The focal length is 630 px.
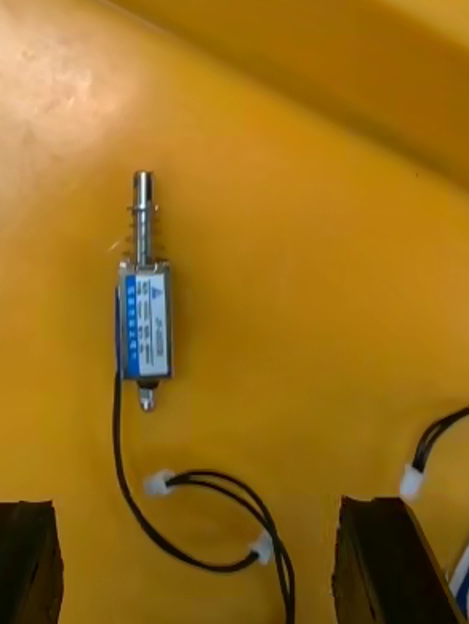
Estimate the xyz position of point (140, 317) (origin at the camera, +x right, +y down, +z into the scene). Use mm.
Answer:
(-24, 1, 160)

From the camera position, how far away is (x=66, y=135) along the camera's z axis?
0.163m

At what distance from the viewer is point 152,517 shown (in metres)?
0.182

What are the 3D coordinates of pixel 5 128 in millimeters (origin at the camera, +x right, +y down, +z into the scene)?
(-61, -48, 160)

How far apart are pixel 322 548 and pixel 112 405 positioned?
0.074 metres

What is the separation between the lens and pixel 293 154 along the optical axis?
17.4 centimetres

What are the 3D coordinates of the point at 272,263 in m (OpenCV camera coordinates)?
(0.011, -0.014, 0.178)

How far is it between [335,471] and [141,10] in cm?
13.9

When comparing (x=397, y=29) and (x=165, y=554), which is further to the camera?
(x=165, y=554)

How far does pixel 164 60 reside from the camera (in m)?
0.164

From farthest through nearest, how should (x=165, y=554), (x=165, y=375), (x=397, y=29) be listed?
(x=165, y=554), (x=165, y=375), (x=397, y=29)

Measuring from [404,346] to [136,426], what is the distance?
0.261 feet

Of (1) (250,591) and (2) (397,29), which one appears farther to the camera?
(1) (250,591)

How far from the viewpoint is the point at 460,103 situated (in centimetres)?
13.4

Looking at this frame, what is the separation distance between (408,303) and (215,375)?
0.060 meters

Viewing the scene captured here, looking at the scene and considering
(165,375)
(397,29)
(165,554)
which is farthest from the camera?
(165,554)

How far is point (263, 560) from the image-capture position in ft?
0.621

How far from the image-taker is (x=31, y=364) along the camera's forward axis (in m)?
0.170

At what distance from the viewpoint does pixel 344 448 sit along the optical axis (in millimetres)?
189

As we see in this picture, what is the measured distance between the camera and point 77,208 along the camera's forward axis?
16.6cm

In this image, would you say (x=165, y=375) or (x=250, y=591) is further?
(x=250, y=591)

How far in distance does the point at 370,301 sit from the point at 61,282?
0.087 meters

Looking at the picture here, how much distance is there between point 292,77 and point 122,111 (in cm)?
4.6
